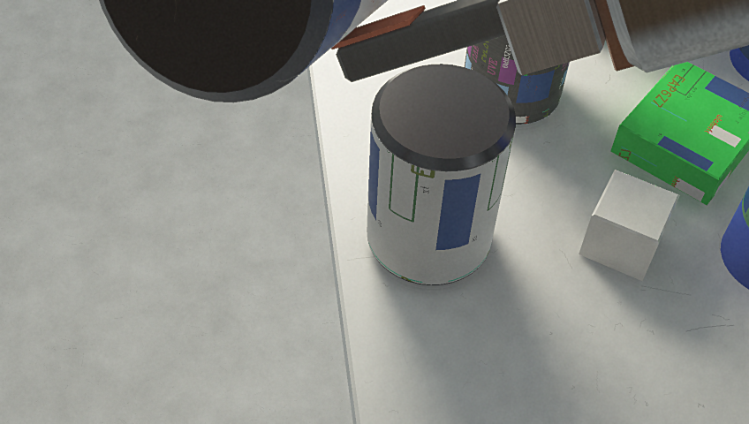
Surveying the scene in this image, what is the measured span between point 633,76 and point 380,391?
298 mm

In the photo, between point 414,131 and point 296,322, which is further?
point 296,322

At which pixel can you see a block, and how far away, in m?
(628, 224), 0.550 m

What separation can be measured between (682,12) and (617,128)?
409 millimetres

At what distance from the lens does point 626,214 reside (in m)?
0.555

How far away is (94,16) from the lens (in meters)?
1.716

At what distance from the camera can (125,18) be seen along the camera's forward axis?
25.4 centimetres

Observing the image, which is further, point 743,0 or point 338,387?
point 338,387

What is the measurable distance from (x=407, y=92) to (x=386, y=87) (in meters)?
0.011

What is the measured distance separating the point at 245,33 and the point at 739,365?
0.398 meters

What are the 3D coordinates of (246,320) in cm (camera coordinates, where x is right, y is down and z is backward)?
(-17.4, 14.8, -135.3)

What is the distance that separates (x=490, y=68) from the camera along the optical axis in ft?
2.005

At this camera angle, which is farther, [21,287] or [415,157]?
[21,287]

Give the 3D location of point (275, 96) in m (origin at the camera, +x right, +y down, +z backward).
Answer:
(-0.162, -0.187, -1.611)

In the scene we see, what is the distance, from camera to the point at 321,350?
1328 millimetres

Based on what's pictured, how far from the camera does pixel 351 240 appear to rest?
1.924 feet

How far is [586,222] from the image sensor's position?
0.600 m

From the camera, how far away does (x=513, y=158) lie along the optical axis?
629 mm

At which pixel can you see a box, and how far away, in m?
[687, 131], 0.613 m
